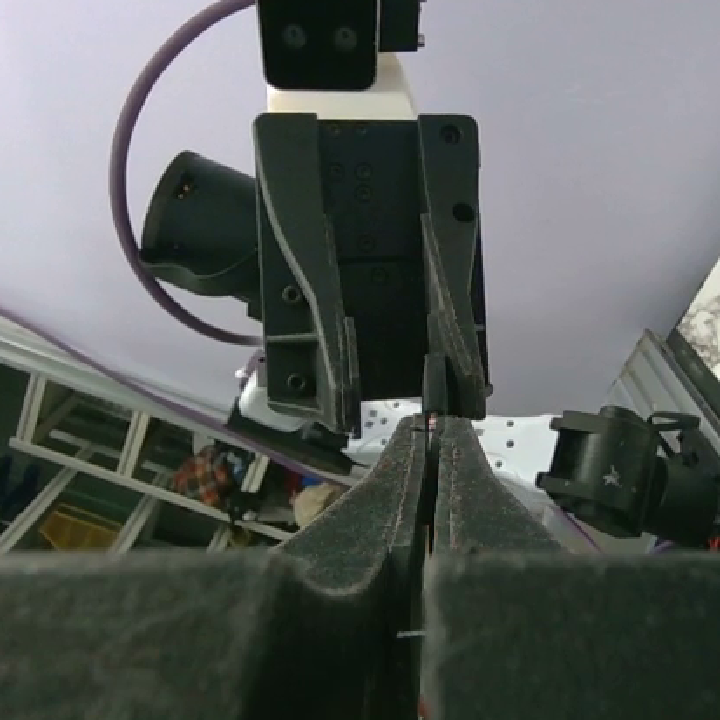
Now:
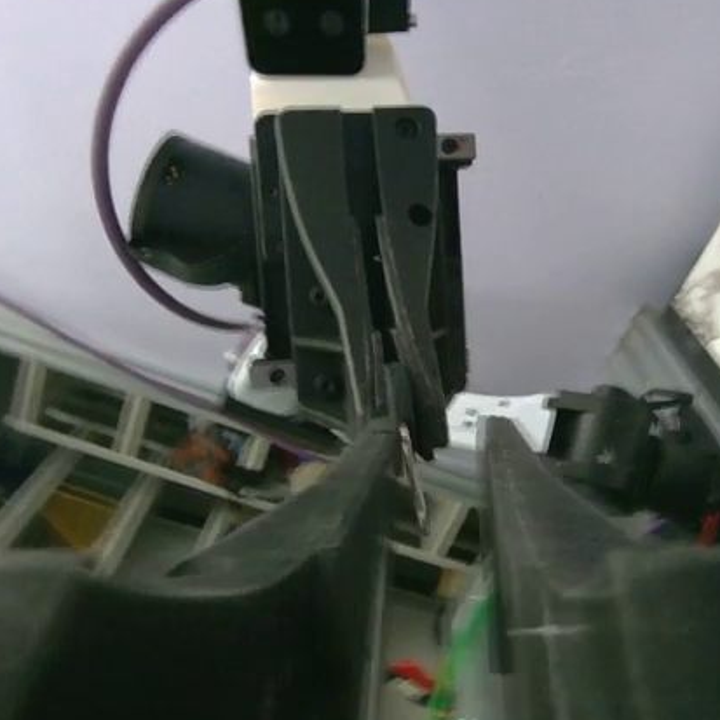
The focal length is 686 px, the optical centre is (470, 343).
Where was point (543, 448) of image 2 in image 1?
[547, 468]
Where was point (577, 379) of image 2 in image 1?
[583, 400]
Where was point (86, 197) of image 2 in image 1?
[101, 217]
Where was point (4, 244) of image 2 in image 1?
[19, 262]
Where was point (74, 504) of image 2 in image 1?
[77, 527]
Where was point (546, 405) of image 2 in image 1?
[551, 425]
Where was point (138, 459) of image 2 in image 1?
[142, 481]
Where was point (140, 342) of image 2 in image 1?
[149, 360]
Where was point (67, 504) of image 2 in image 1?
[70, 527]
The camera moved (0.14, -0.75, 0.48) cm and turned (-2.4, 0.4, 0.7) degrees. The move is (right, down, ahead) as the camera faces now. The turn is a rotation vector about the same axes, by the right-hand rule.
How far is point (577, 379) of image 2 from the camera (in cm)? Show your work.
In image 1: (583, 400)
Lens distortion: small
Without the rotation = (583, 400) rotated by (2.4, -0.4, -0.7) degrees = (578, 370)
Parallax in y = 370 − 379 = -9 px, too small to triangulate
Depth by eye ≈ 84.1 cm
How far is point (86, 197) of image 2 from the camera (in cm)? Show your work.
In image 1: (101, 217)
Lens distortion: small
Without the rotation = (101, 217) rotated by (2.4, -0.4, -0.7) degrees = (90, 191)
Parallax in y = 191 − 197 = -6 px, too small to triangulate
Depth by eye ≈ 69.5 cm
